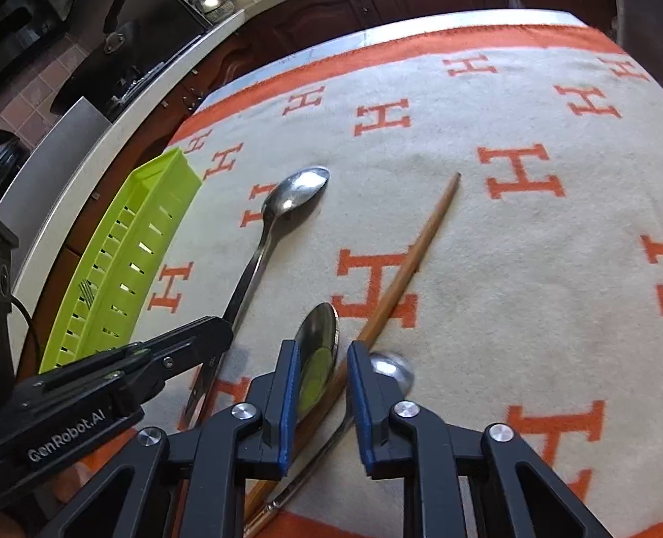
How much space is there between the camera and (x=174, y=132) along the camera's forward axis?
1.690 ft

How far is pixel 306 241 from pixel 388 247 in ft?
0.177

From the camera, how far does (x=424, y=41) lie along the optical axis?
0.277 meters

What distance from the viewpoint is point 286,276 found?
0.184 m

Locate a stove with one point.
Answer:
(113, 29)

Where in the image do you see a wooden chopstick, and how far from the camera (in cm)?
[413, 257], 15.1 cm

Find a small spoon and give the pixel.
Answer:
(390, 368)

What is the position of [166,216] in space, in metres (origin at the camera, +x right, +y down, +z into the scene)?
(-0.155, -0.050, 0.262)

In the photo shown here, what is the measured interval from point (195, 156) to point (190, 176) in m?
0.086

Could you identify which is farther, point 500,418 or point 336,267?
point 336,267

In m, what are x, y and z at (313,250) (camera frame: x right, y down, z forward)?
(-0.011, -0.011, 0.185)

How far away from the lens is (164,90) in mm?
461

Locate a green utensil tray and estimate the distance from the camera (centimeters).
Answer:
(123,257), 22.0 centimeters

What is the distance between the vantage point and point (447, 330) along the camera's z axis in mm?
129

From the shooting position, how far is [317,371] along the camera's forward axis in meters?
0.117

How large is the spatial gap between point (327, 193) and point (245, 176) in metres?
0.100

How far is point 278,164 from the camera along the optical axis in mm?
251

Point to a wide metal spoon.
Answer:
(317,338)

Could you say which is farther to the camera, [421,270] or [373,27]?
[373,27]

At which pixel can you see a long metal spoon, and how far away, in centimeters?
(273, 227), 20.9 centimeters

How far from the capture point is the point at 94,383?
79 millimetres

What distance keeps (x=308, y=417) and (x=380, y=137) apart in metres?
0.190
